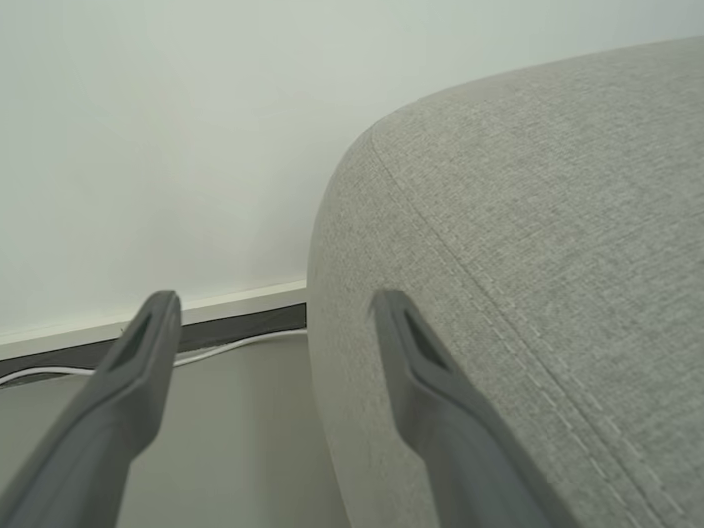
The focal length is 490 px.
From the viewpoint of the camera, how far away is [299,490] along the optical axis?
410 millimetres

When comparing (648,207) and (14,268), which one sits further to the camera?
(14,268)

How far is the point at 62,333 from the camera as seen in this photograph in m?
0.474

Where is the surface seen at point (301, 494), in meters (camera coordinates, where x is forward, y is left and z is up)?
(0.408, 0.041, -0.191)

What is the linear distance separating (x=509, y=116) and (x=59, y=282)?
428mm

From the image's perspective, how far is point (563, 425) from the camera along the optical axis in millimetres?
134

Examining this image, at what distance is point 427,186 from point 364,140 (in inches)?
3.00

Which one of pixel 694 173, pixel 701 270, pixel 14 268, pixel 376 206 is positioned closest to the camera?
pixel 701 270

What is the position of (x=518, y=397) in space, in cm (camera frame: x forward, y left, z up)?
(14.4, -4.4, -3.6)

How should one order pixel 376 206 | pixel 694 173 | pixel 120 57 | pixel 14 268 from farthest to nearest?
pixel 14 268 > pixel 120 57 > pixel 376 206 > pixel 694 173

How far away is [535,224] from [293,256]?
36.3cm

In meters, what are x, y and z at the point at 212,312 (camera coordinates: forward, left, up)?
(0.508, 0.146, -0.052)

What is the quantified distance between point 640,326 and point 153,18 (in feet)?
1.175

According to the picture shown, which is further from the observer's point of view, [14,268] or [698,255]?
[14,268]

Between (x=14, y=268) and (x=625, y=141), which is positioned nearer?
(x=625, y=141)

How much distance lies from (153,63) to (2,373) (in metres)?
0.377

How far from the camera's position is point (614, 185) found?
17.4cm

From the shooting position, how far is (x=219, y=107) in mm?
401

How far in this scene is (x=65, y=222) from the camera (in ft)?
1.367

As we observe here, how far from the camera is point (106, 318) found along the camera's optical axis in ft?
1.603

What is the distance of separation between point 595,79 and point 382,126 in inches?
3.75

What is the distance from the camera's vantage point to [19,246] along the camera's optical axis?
415 millimetres

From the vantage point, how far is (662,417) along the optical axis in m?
0.123
